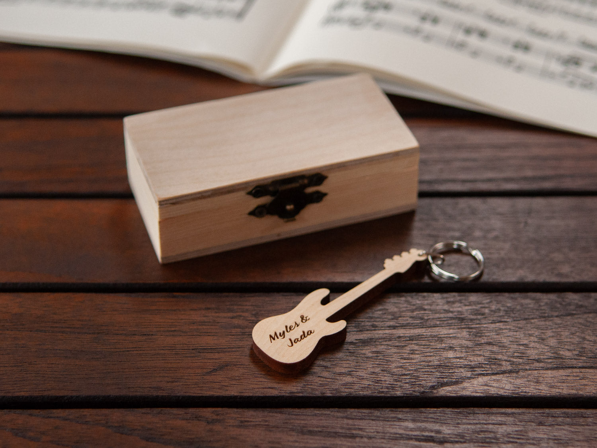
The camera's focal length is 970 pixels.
The camera sees the point at (143, 162) at a depth of 374 mm.
The depth of the wooden box located at (270, 165) is 376 mm.
The vector from the point at (143, 162) to the light wood box lid located at (265, 136) has a length of 50 mm.
The 3D distance between the split key ring located at (453, 247) and the wooden keychain located at (328, 316) comes to 65 mm.
Measured from the camera, the dark metal latch located at (287, 195) is 378 mm away.
